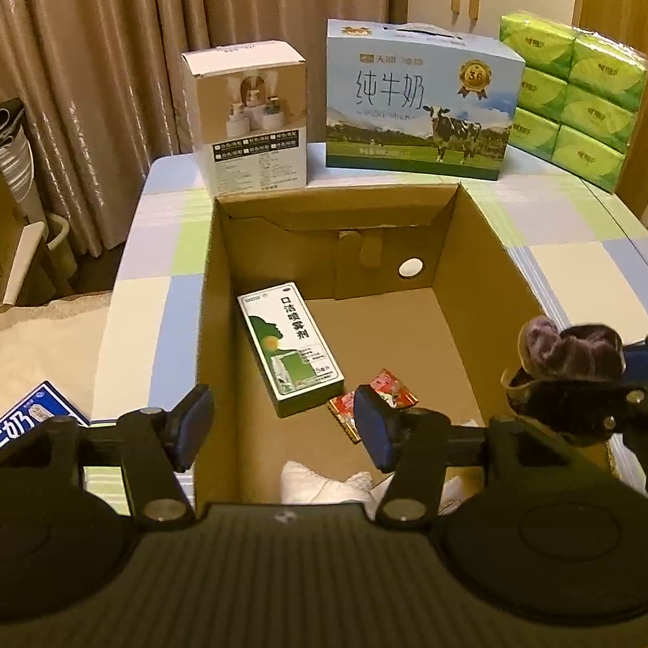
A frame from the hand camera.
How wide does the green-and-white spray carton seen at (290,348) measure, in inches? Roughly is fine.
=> 2 in
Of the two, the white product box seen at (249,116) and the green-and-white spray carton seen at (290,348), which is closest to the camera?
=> The green-and-white spray carton
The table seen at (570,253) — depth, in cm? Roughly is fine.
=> 45 cm
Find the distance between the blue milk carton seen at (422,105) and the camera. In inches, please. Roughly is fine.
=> 19 in
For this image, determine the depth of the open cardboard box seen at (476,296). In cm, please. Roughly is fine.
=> 32 cm
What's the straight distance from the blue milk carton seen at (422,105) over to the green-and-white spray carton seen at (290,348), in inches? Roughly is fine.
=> 15 in
